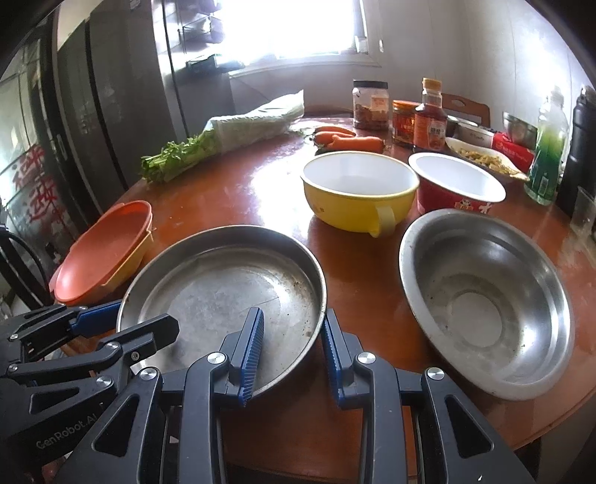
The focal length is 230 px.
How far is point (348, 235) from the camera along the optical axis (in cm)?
20.1

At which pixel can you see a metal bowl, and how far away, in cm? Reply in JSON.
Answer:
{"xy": [484, 298], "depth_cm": 13.0}

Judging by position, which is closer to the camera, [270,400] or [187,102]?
[270,400]

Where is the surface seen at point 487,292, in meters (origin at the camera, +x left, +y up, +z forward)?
(-0.154, -0.030, 0.133)

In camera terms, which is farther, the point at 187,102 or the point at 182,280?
the point at 187,102

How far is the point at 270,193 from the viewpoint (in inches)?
10.93

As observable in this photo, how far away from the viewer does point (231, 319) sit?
0.456 ft

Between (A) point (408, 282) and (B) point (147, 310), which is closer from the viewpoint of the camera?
(A) point (408, 282)

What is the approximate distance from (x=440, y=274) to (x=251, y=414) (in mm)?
156

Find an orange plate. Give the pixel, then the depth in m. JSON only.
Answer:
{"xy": [101, 250], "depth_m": 0.213}

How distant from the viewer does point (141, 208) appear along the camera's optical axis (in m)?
0.23

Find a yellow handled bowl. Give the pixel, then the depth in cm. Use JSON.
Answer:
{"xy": [354, 197], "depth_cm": 16.0}

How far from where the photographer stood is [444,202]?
16.7 cm

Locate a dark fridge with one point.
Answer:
(93, 112)

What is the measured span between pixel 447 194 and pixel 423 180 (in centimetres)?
2.7

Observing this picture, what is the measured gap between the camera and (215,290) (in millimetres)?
158

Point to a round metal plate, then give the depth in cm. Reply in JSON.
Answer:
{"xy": [224, 283], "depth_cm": 16.2}

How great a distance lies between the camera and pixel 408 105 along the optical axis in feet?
1.11

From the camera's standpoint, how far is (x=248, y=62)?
101.4cm

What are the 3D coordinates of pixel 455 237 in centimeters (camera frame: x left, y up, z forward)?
(-12.1, 1.3, 14.2)

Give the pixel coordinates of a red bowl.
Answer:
(455, 186)

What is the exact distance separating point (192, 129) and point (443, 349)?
1130mm

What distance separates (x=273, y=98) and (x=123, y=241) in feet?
4.41
